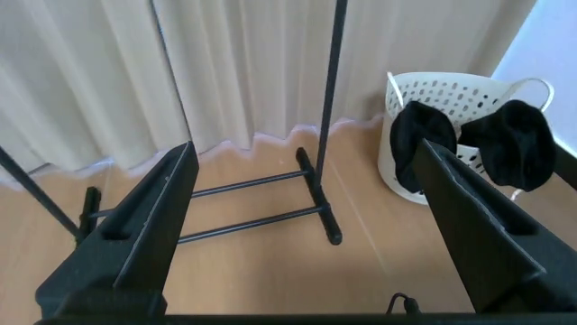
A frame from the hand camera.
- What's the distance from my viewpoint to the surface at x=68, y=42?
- Roughly 74.0 centimeters from the viewpoint.
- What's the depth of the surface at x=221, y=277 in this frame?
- About 83.2 centimeters.
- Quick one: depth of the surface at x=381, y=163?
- The camera is 104.2 centimeters from the surface at x=381, y=163.
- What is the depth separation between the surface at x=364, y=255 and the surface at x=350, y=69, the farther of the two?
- I'd say 17.8 centimeters.
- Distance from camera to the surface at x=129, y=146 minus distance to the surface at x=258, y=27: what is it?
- Around 14.8 centimeters deeper.
